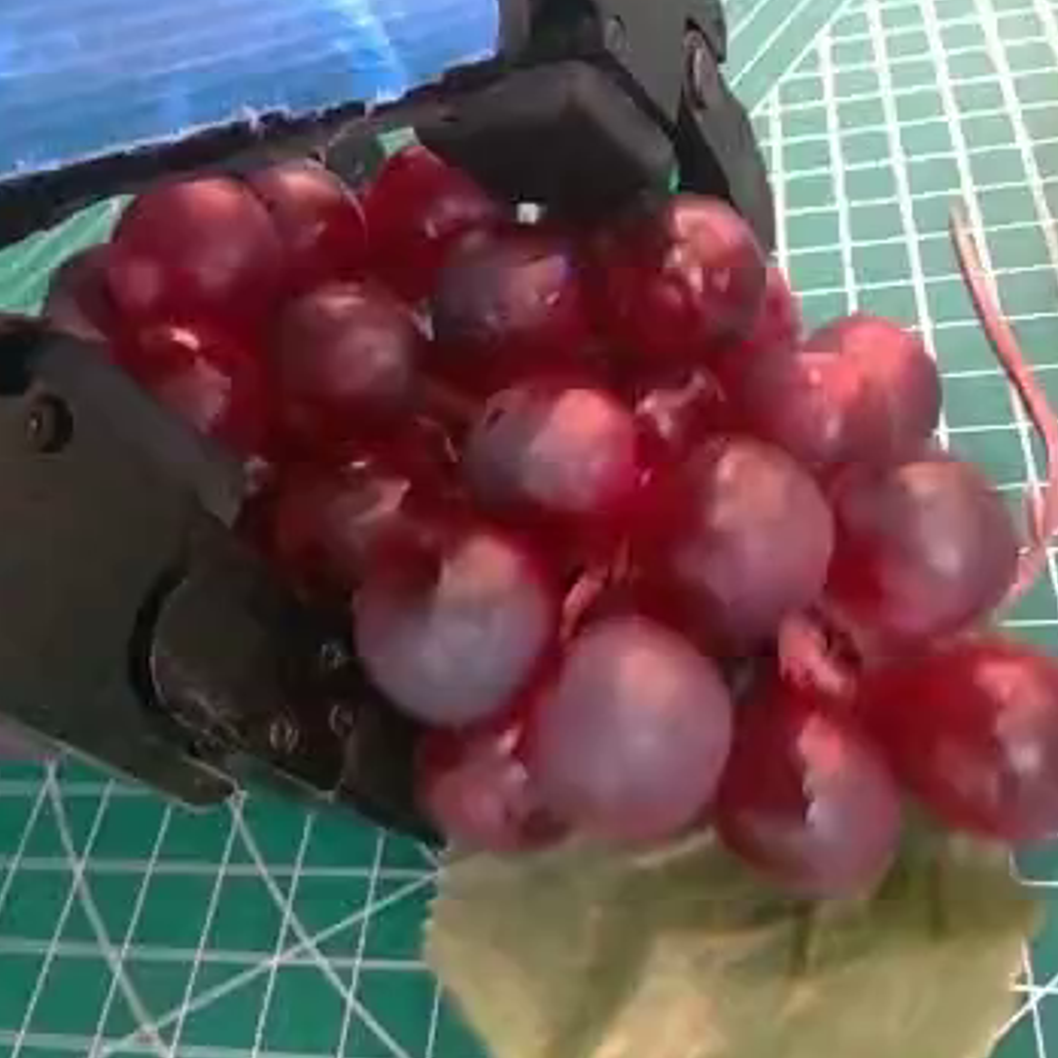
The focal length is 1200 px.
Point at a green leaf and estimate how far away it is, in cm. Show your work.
Position in the image: (709, 974)
Opposite edges: (427, 956), (1023, 956)
Size in pixels = 1023 - 427 = 596 px
True size: about 6.3 cm
Distance from the camera = focal length * true size / size in pixels = 1200 * 6.3 / 596 = 12.7 cm
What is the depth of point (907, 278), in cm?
19.0
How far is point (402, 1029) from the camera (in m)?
0.129
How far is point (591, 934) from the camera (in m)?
0.128
